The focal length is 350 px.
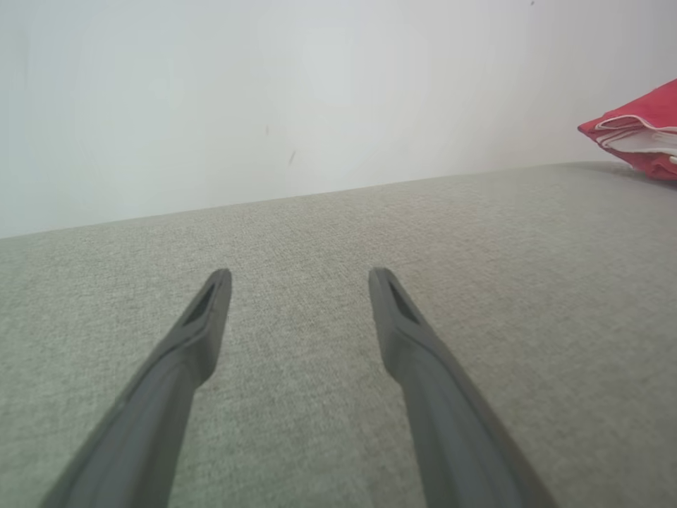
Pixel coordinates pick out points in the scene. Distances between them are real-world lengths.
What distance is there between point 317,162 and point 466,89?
10.47 inches

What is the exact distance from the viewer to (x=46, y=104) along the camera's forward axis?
32.9 cm

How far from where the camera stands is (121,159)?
1.265ft

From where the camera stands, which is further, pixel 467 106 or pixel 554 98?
pixel 554 98

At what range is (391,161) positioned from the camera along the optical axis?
56.4 centimetres

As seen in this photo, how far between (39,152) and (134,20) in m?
0.18

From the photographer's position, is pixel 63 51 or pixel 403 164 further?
pixel 403 164

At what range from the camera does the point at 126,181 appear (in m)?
0.40

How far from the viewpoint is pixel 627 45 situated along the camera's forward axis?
0.67 meters

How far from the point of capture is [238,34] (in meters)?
0.39

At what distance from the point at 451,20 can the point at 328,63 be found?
194 millimetres

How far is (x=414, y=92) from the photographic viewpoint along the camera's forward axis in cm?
53.0

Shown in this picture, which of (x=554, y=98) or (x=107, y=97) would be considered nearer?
(x=107, y=97)

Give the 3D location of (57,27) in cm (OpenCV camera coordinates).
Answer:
(-28.0, -23.0, 30.9)

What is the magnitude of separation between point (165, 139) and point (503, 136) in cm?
55.8

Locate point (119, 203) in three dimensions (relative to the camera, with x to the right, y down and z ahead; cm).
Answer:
(-27.6, -6.5, 40.4)

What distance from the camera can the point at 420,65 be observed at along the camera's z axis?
20.25 inches

